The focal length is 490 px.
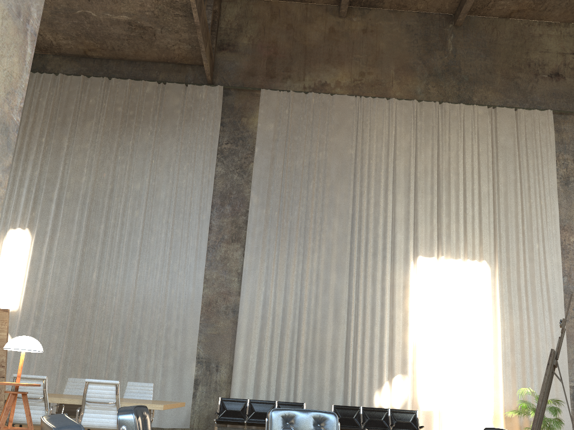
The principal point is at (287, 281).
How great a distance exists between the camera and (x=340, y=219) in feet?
39.7

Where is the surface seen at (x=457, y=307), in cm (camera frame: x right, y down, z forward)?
(406, 61, 1171)

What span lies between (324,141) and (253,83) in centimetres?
256

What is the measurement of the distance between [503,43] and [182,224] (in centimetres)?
1005

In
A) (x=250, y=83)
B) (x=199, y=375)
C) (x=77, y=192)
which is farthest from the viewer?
(x=250, y=83)

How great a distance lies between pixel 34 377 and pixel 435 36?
13.0 metres

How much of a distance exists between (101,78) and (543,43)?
11970 mm

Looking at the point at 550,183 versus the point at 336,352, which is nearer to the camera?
the point at 336,352

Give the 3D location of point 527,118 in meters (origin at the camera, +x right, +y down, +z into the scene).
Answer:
(6.28, -4.25, 12.87)

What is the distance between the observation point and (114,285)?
38.1 ft

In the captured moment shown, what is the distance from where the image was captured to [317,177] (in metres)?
12.4

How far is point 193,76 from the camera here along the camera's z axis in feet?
42.8

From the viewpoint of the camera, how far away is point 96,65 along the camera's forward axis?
13.0 metres

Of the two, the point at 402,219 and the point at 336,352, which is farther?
the point at 402,219

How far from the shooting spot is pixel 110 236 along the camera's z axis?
11828 mm

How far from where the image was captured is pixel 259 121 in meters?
12.6

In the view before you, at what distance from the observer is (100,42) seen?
12478 millimetres

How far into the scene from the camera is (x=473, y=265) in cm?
1195

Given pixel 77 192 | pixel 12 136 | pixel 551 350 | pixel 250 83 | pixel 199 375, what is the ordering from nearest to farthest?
pixel 12 136 → pixel 551 350 → pixel 199 375 → pixel 77 192 → pixel 250 83

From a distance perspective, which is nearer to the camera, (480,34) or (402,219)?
(402,219)

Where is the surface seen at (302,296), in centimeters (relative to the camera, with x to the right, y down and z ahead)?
(36, 35, 1161)

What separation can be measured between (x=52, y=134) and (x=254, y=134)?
5.08 meters

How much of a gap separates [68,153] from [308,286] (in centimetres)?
688
